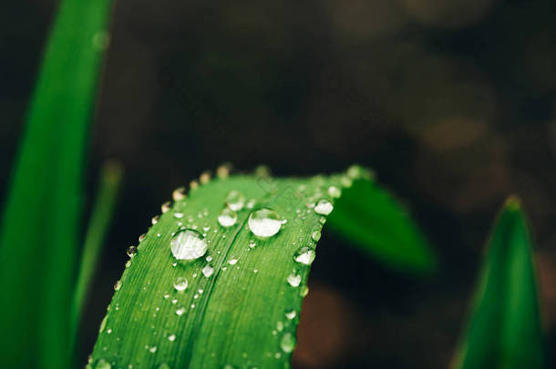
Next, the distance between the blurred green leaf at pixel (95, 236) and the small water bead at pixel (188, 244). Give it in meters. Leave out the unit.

0.047

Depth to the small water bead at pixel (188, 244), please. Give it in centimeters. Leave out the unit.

6.4

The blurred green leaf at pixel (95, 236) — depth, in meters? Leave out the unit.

0.104

